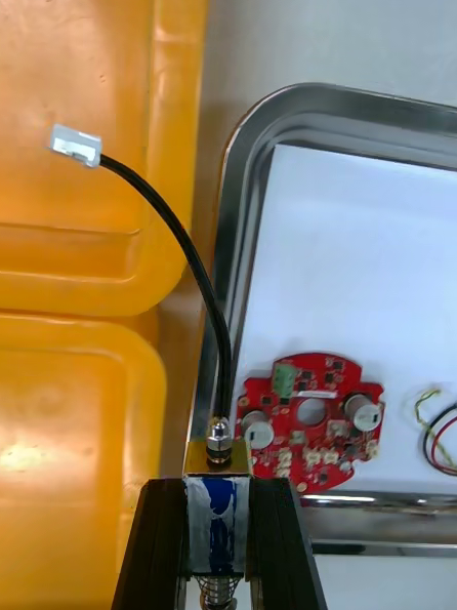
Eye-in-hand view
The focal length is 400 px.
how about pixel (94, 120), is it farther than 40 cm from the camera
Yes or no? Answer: no
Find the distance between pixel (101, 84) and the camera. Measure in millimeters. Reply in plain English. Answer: The camera is separated from pixel (101, 84) by 180 mm.
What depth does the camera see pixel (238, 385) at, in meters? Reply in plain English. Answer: In camera coordinates, pixel (238, 385) has a depth of 0.237 m.
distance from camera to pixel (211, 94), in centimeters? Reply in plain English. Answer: Along the camera's viewing axis, pixel (211, 94) is 18.7 cm out.
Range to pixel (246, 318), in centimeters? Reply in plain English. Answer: From where the picture was taken, pixel (246, 318) is about 22.4 cm away.
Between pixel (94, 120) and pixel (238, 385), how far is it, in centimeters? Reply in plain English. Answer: The Euclidean distance from pixel (238, 385) to pixel (94, 120) measures 15.9 cm.
